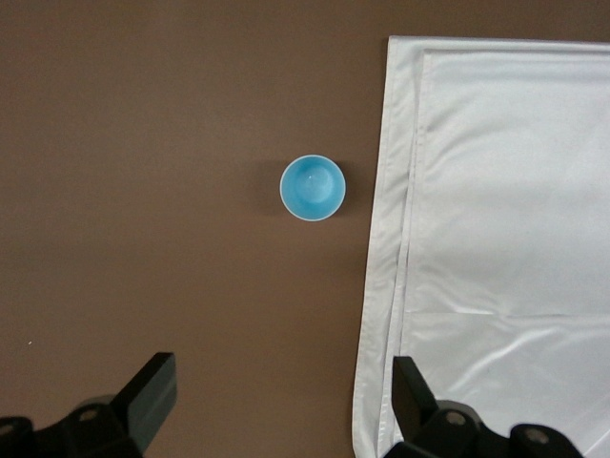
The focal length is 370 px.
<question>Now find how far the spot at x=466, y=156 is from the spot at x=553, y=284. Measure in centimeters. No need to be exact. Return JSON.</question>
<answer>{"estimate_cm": 22}</answer>
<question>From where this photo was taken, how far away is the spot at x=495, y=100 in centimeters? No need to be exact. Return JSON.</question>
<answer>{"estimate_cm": 48}</answer>
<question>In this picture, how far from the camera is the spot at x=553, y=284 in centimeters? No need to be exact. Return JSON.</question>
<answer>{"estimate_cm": 52}</answer>
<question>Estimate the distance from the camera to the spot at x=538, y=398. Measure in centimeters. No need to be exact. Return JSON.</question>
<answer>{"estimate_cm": 55}</answer>
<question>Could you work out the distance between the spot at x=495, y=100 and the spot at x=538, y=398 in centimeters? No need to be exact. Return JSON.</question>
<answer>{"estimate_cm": 44}</answer>
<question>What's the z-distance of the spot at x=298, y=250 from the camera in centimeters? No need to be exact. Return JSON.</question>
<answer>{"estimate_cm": 53}</answer>
